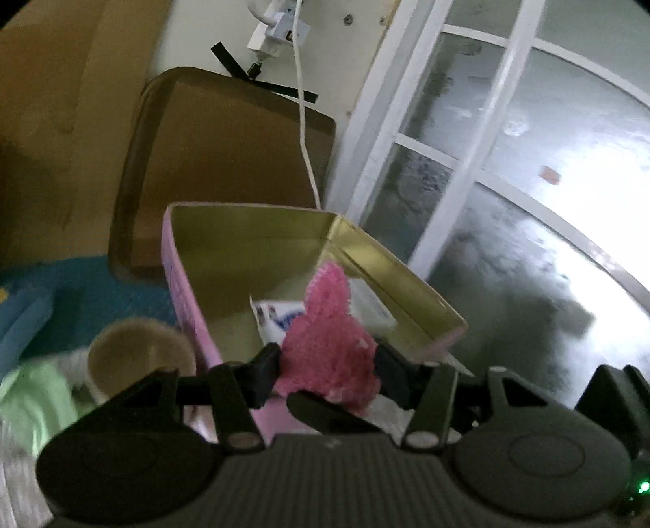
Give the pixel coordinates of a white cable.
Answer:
(303, 121)

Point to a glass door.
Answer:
(508,183)

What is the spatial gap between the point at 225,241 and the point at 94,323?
22.7 cm

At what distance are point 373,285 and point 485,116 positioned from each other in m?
0.327

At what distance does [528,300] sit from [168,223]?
0.506 meters

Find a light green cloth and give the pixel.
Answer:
(32, 402)

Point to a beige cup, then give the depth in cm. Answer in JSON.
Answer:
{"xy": [137, 357], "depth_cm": 17.4}

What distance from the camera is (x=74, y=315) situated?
8.89 inches

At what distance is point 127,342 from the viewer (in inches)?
7.05

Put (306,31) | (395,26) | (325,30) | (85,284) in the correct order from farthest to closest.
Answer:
(395,26) → (325,30) → (306,31) → (85,284)

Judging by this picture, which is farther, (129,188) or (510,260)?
(510,260)

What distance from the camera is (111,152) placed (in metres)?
0.290

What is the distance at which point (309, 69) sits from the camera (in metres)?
0.422

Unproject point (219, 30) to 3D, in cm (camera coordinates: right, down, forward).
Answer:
(-15.3, -33.5, 28.6)

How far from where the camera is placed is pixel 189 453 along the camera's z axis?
0.052m

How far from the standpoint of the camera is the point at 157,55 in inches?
10.01

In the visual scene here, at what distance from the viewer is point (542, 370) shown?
0.384 m

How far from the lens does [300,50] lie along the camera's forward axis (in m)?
0.385

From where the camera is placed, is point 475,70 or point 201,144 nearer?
point 201,144

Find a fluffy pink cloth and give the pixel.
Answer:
(325, 345)

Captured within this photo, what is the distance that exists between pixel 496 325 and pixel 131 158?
23.49 inches

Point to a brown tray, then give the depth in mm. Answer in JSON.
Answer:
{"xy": [227, 162], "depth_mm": 402}

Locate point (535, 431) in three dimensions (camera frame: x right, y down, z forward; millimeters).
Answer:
(49, 37, 54)
